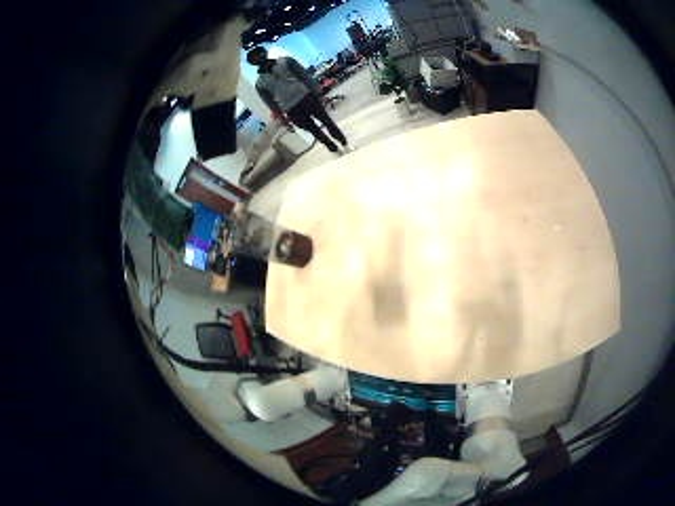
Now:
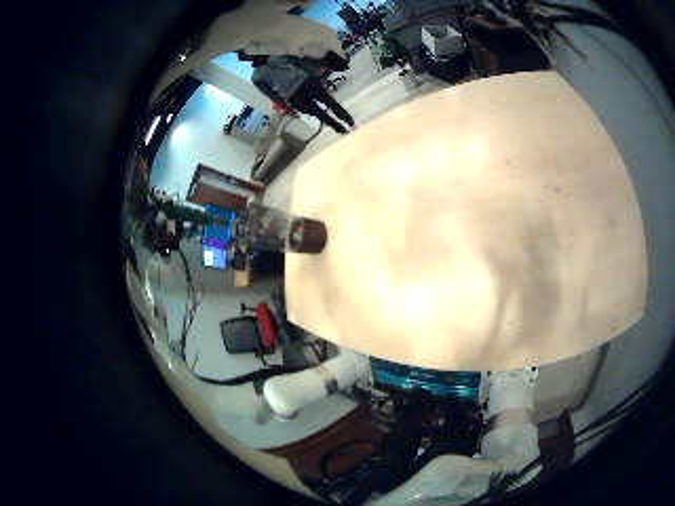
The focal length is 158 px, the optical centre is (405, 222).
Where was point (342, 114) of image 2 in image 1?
[336, 134]
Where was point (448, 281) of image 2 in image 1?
[425, 299]
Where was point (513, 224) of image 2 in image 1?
[486, 249]
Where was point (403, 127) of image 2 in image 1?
[394, 156]
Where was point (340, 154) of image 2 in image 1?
[331, 175]
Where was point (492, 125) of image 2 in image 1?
[473, 160]
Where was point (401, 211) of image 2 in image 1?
[386, 233]
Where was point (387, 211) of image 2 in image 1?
[372, 232]
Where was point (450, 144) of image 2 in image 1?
[434, 175]
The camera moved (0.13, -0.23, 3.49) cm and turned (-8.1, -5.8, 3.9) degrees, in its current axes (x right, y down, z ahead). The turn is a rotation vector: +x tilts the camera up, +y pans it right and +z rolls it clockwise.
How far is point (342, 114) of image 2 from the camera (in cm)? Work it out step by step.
Same point in image 1: (336, 134)
Lens distortion: too large to triangulate
Depth by eye ≈ 154.4 cm
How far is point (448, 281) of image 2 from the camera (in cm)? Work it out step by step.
Same point in image 1: (425, 299)
Lens distortion: small
Corrected for the turn = (425, 299) rotated by (8.1, 5.8, -3.9) degrees = (444, 272)
Disparity in y = 272 − 281 = -9 px, too small to triangulate
Depth by eye ≈ 30.1 cm
